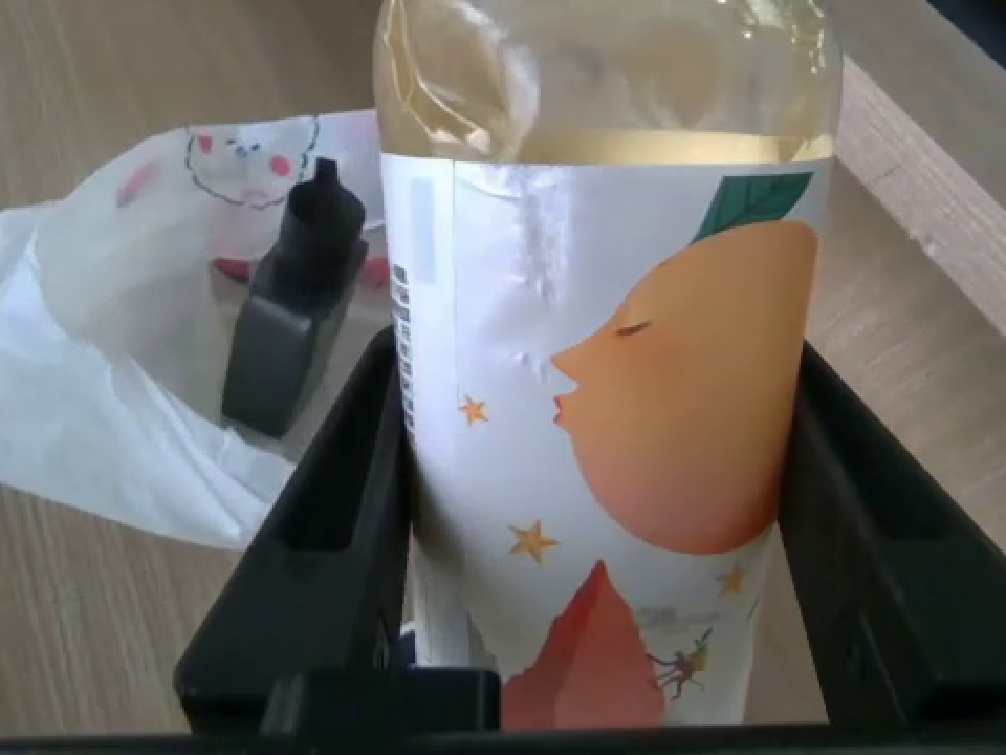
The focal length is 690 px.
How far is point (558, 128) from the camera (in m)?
0.080
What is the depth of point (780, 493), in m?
0.109
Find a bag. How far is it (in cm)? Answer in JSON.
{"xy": [74, 374], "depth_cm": 24.2}
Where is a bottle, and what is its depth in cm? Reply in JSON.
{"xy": [610, 126], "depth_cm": 8.0}
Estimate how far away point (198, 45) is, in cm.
48.8
